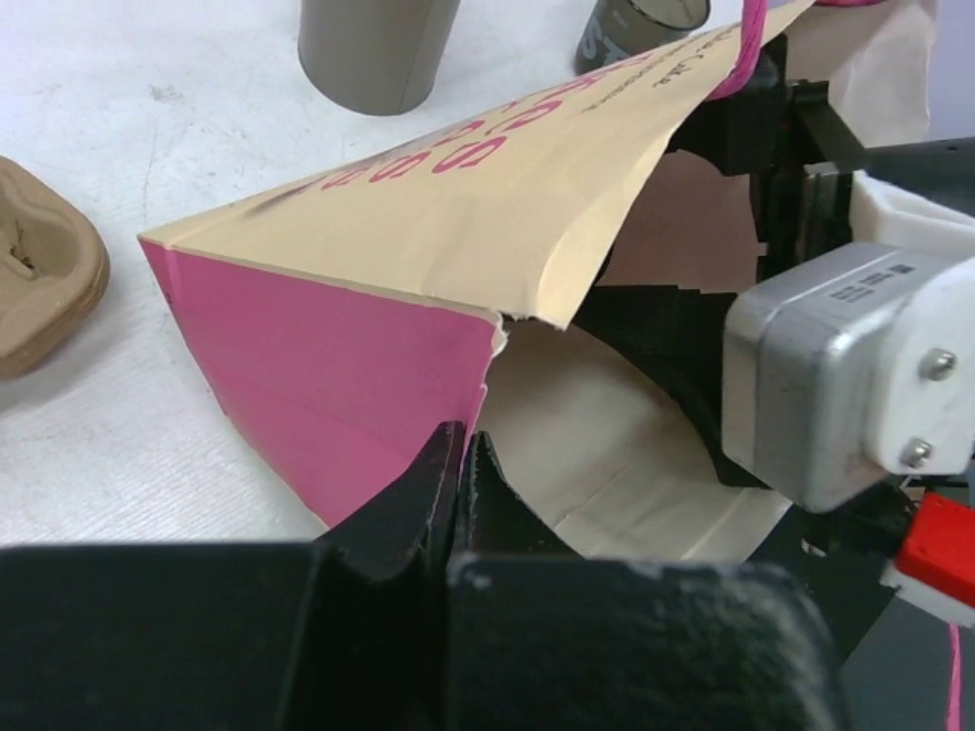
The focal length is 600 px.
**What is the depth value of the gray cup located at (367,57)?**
15.8 inches

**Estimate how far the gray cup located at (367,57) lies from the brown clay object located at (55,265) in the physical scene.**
9.2 inches

